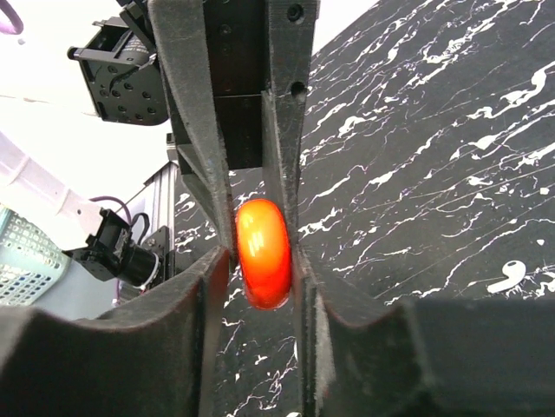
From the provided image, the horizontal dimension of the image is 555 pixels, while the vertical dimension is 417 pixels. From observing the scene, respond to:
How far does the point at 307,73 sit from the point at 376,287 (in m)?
0.236

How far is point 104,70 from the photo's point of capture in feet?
0.803

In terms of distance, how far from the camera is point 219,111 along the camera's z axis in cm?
18.6

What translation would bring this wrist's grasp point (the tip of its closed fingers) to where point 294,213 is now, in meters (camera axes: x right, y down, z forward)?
(0.016, -0.016, 0.010)

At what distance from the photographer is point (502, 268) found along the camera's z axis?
27.5 cm

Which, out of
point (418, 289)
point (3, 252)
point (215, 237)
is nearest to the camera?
point (418, 289)

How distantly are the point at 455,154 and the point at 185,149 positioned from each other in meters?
0.296

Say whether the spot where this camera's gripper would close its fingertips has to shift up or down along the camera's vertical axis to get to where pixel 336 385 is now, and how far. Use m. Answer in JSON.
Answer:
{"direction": "down", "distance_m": 0.017}

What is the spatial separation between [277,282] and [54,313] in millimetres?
825

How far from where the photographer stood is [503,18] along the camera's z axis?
42.3 cm

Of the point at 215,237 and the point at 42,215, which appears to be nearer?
the point at 42,215

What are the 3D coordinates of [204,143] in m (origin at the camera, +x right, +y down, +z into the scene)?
(-0.033, -0.031, 0.154)

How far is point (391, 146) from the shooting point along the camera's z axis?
41.9cm

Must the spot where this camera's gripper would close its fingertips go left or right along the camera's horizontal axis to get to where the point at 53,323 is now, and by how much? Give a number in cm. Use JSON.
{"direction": "left", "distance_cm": 1.6}

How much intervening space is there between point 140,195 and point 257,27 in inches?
29.14

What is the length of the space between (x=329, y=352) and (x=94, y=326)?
0.048 meters

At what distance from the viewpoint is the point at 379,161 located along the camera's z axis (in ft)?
1.374

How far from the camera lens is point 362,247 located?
367 millimetres

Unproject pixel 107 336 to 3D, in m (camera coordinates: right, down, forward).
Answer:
(-0.022, 0.016, 0.044)

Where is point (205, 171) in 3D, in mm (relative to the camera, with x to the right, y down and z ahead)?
(-33, -18, 156)

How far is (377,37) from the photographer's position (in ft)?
1.868

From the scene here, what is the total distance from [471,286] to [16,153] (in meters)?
0.494

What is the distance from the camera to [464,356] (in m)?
0.031

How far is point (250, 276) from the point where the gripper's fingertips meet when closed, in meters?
0.016

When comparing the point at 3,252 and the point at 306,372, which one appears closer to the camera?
the point at 306,372

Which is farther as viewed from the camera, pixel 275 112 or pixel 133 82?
pixel 133 82

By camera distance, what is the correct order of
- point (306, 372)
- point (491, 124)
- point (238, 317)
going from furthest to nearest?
point (238, 317)
point (491, 124)
point (306, 372)
